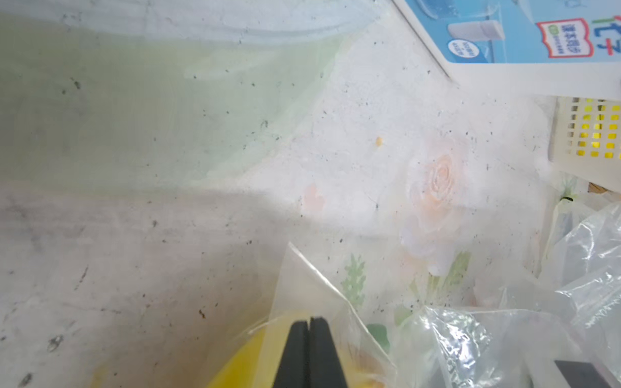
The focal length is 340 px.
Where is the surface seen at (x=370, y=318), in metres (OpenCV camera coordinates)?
(0.039, 0.075, 0.235)

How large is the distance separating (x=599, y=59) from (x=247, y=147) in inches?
6.81

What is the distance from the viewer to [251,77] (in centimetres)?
14.4

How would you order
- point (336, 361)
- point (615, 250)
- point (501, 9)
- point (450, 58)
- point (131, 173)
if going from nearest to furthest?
point (336, 361) < point (131, 173) < point (501, 9) < point (450, 58) < point (615, 250)

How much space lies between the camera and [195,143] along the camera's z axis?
134mm

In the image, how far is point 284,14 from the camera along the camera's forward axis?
0.15 m

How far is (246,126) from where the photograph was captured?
0.483 feet

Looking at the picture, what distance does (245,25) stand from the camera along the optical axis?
0.449 ft

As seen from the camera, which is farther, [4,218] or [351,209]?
[351,209]

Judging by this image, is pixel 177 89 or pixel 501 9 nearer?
pixel 177 89

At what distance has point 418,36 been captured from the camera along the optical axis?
0.22 metres

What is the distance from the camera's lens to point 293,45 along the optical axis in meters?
0.15

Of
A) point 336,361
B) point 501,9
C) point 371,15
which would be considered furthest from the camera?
point 371,15

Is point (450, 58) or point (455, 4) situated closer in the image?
point (455, 4)

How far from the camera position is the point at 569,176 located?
53.3 cm

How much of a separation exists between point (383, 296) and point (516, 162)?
0.792ft

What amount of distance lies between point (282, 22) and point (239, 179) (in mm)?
69

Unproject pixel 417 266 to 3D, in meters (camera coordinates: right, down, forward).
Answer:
(0.081, 0.050, 0.266)

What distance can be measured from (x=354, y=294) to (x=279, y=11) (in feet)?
0.52

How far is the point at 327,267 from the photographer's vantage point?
198mm

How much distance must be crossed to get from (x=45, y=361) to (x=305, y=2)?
6.41 inches

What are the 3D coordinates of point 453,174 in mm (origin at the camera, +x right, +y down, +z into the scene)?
(117, -16, 279)

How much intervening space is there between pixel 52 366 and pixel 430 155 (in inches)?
9.15
